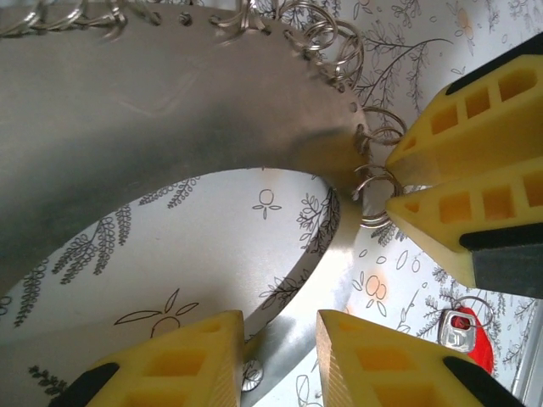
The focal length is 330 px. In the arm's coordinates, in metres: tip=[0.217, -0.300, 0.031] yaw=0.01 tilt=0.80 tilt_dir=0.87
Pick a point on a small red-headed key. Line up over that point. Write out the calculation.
Small red-headed key: at (473, 346)
Spot straight below the gripper: (250, 314)
Offset right in the picture ≈ 0.133 m
Offset up in the picture ≈ -0.032 m
Picture right, in the arm's axes = (cos(yaw), sin(yaw)) = (cos(0.01), sin(0.01)) = (1.000, 0.010)
Picture up, in the arm's axes = (-sin(yaw), cos(yaw)) = (-0.010, 1.000)
Move = offset right × picture right + offset up × picture up = 0.133 × (1.000, 0.010) + (-0.032) × (-0.010, 1.000) = (0.133, -0.031) m
New position = tip + move = (0.217, -0.300) + (0.133, -0.031) = (0.350, -0.331) m
Distance to move = √(0.133² + (-0.031)²) = 0.137 m
Lined up before the move (within 0.02 m)? 0.137 ≥ 0.02, so no
